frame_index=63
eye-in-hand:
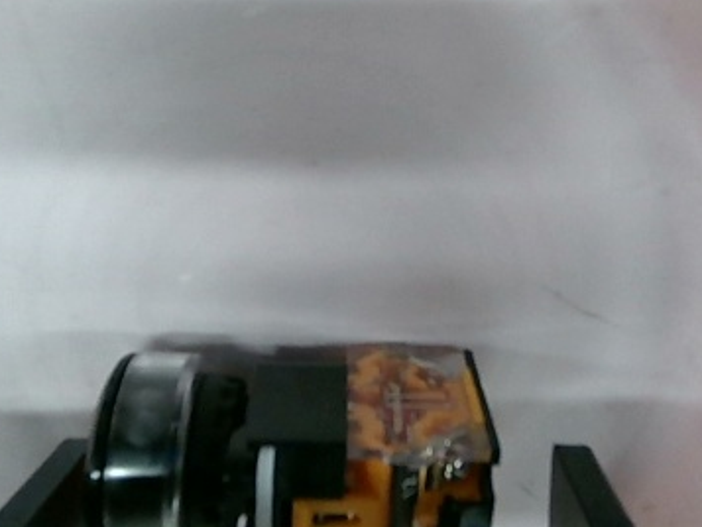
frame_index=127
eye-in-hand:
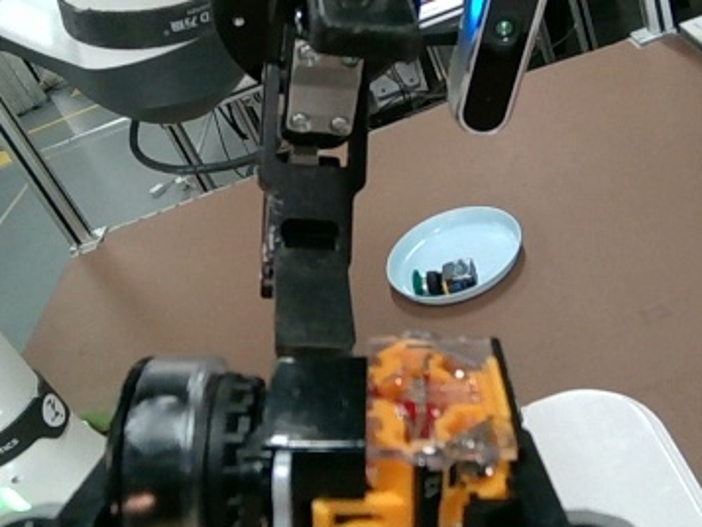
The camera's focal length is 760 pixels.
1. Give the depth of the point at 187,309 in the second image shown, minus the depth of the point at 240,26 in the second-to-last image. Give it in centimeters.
103.6 centimeters.
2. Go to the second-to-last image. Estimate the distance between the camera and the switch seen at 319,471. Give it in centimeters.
~12.3 centimeters.
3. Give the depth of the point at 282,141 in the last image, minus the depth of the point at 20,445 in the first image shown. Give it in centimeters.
11.7 centimeters.
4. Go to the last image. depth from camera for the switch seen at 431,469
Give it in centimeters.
~12.0 centimeters.
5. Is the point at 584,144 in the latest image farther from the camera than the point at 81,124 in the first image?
Yes.
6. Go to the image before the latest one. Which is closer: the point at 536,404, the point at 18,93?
The point at 18,93.
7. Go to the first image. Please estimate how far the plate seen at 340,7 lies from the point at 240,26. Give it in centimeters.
~1.7 centimeters.
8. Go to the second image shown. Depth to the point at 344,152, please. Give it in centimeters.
~29.1 centimeters.
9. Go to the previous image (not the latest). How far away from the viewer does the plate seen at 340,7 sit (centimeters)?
~12.2 centimeters.
